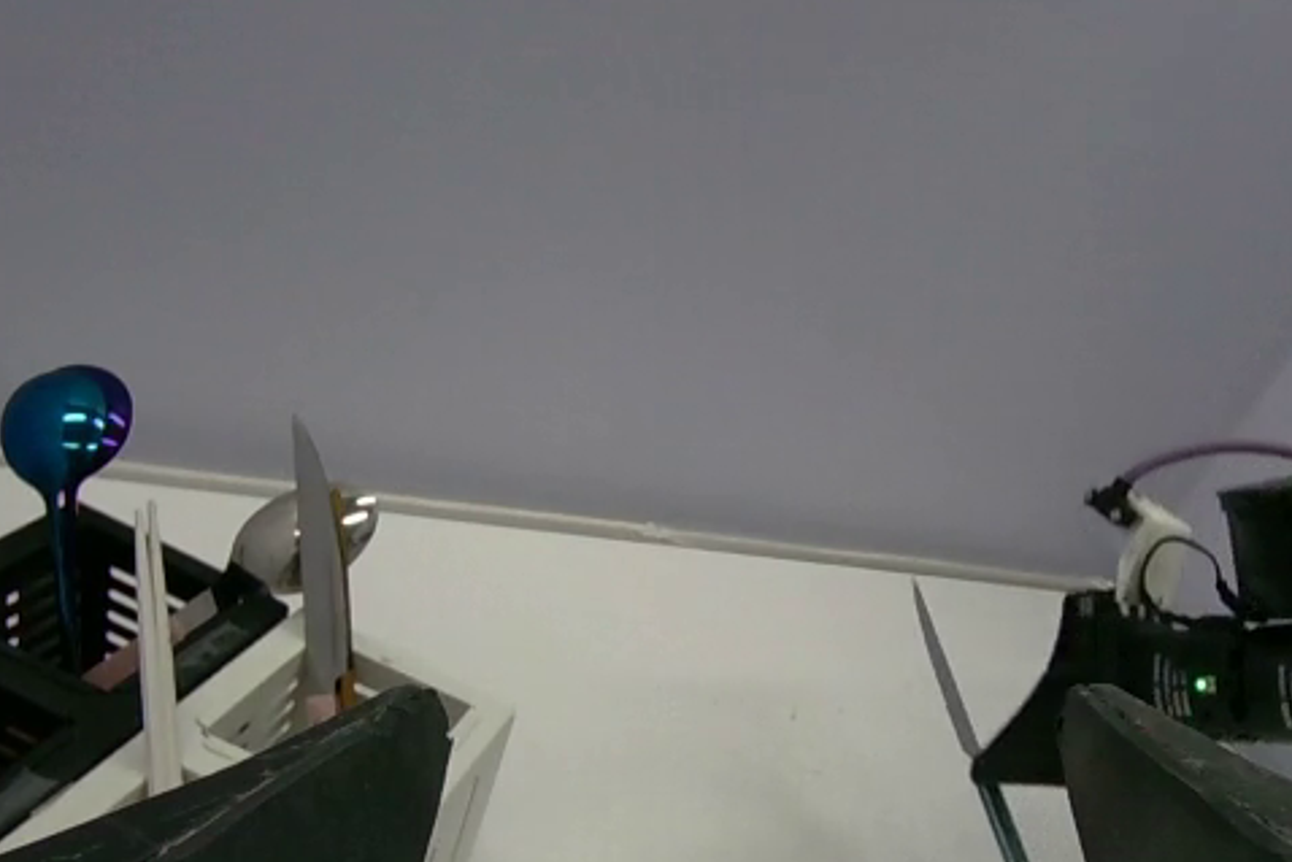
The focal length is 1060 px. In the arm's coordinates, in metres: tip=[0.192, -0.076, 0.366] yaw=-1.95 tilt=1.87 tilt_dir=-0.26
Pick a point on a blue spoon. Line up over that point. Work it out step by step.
Blue spoon: pixel (55, 414)
Spot straight below the gripper: below the picture
Gap right in the picture: about -0.251 m
Gap up in the picture: about 0.293 m
Picture right, in the arm's axes = (cos(yaw), sin(yaw)) = (cos(-1.95), sin(-1.95)) = (-0.370, -0.929)
Picture up, in the arm's axes = (-sin(yaw), cos(yaw)) = (0.929, -0.370)
Move = gap right * picture right + gap up * picture up = -0.251 * (-0.370, -0.929) + 0.293 * (0.929, -0.370) = (0.365, 0.125) m
New position = tip + move = (0.192, -0.076) + (0.365, 0.125) = (0.557, 0.049) m
Length of the move = sqrt(0.365^2 + 0.125^2) = 0.386 m
Lined up before the move (within 0.02 m)? 0.386 >= 0.02, so no
